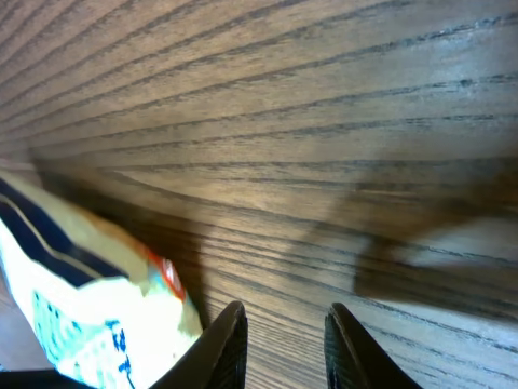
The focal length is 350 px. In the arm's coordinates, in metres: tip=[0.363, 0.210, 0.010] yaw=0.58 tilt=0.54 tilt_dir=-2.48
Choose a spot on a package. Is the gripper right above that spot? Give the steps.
Package: pixel (98, 292)
Going straight down, the gripper lands at: (316, 279)
Gap right in the picture ≈ -0.076 m
Gap up in the picture ≈ -0.019 m
Picture right, in the arm's axes = (cos(yaw), sin(yaw)) = (cos(0.58), sin(0.58)) = (0.836, 0.548)
Picture up, in the arm's axes = (-sin(yaw), cos(yaw)) = (-0.548, 0.836)
Move = gap right * picture right + gap up * picture up = -0.076 * (0.836, 0.548) + (-0.019) * (-0.548, 0.836) = (-0.053, -0.058) m
New position = tip + move = (0.363, 0.210) + (-0.053, -0.058) = (0.310, 0.152) m
Length of the move = sqrt((-0.053)^2 + (-0.058)^2) = 0.079 m
Lined up (within 0.02 m)? 0.079 >= 0.02, so no
